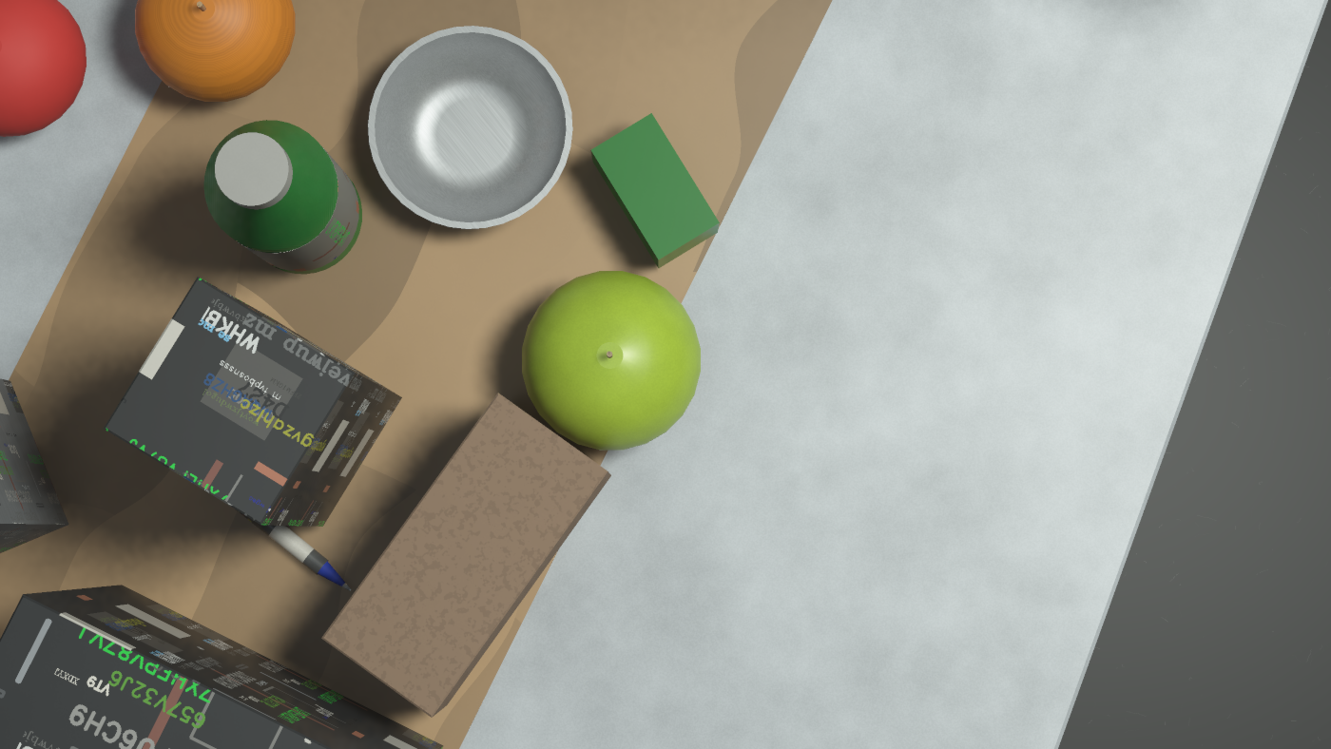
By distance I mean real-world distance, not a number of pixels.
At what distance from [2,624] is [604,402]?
0.998 feet

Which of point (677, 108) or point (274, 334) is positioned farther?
point (677, 108)

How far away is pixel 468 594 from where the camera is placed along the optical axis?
1.200 m

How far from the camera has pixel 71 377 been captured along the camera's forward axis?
1295 mm

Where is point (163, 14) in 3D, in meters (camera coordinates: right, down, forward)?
(-0.223, -0.160, 1.242)

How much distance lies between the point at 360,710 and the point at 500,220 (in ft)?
0.756

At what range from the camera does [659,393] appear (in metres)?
1.229

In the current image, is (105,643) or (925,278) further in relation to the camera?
(925,278)

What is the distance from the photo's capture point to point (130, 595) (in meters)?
1.265

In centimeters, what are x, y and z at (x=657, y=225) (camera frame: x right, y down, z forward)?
(-0.4, -6.7, 125.9)

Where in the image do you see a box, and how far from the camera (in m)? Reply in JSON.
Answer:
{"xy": [252, 411], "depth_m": 1.092}

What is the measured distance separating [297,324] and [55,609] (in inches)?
9.65

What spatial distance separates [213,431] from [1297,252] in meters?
1.142

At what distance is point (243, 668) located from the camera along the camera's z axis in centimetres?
120.2

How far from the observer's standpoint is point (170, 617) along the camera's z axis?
4.124ft

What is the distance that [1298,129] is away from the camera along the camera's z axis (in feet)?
6.688

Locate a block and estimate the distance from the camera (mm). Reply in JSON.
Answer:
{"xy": [655, 190], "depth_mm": 1260}

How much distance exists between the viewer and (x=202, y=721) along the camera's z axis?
1.086 meters

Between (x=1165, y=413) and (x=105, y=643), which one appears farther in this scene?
(x=1165, y=413)
